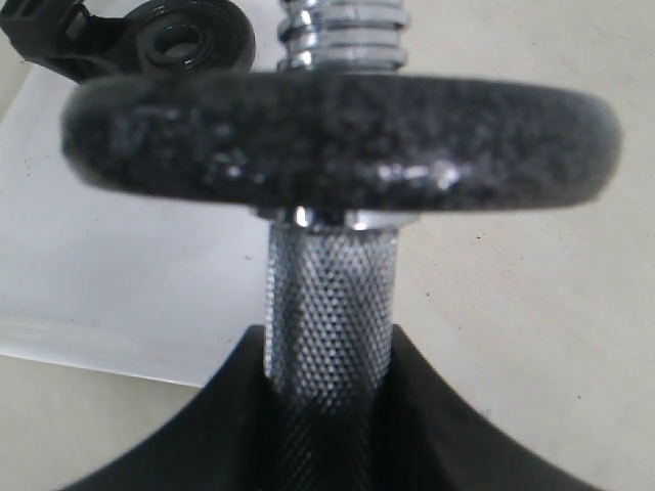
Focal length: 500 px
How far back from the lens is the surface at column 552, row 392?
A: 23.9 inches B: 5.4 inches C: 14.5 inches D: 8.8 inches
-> D
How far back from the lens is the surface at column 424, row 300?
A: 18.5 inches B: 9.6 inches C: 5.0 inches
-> B
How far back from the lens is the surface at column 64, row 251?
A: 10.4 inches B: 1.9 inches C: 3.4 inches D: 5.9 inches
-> A
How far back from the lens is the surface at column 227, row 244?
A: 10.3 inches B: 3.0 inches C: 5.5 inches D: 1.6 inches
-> A
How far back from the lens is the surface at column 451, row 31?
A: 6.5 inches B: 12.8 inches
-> B
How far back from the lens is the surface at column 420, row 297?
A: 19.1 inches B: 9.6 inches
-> B
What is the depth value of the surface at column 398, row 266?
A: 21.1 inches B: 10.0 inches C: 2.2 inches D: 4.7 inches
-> B
